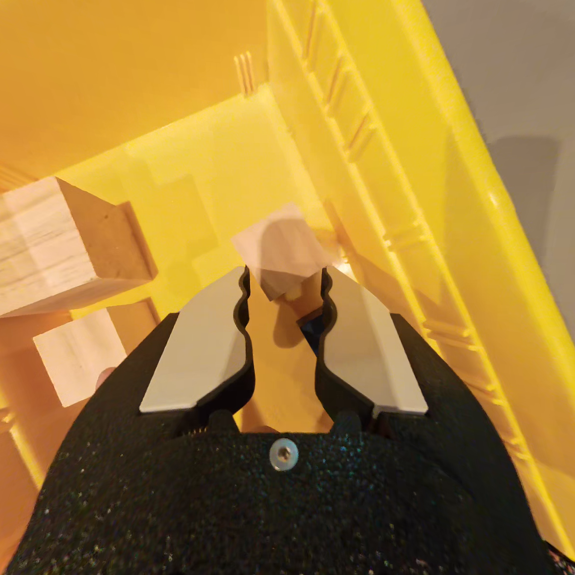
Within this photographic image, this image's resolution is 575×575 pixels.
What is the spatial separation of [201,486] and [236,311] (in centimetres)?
5.6

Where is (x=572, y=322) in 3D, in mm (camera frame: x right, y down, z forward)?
(240, 30, 204)

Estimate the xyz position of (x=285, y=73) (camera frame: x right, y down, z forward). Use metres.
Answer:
(-0.001, -0.119, 0.134)

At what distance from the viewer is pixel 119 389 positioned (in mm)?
65

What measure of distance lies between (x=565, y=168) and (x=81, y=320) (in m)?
0.367

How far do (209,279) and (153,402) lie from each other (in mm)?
107

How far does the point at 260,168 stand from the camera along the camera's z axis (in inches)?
6.41

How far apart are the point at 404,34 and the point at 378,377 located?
97 millimetres

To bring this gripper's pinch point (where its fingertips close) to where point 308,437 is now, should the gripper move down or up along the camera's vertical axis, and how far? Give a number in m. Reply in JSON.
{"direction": "down", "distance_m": 0.042}

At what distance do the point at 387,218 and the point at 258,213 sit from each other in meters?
0.086

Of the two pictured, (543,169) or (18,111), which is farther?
(543,169)

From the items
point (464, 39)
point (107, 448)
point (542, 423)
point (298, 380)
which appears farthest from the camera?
point (464, 39)

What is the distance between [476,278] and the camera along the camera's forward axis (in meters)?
0.081

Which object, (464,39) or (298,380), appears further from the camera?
(464,39)

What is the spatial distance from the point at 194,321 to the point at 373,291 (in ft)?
0.358

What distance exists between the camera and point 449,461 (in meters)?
0.051

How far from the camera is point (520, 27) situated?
20.1 centimetres

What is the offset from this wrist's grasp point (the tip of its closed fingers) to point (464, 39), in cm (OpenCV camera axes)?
(14.8, -19.5, 5.6)

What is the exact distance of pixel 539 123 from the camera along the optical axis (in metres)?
0.202

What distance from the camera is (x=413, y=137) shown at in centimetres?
8.0

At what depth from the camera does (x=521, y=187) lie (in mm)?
202

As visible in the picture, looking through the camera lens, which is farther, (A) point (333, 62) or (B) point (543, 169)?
(B) point (543, 169)

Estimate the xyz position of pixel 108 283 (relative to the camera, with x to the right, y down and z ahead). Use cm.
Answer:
(-9.3, -0.2, 12.5)

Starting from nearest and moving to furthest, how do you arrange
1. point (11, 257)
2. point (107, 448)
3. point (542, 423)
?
point (107, 448) → point (542, 423) → point (11, 257)

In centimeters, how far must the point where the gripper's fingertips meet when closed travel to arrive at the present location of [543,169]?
24.1

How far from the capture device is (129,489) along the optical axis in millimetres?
44

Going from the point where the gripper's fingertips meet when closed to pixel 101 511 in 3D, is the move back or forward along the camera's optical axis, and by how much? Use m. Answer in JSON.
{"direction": "back", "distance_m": 0.102}
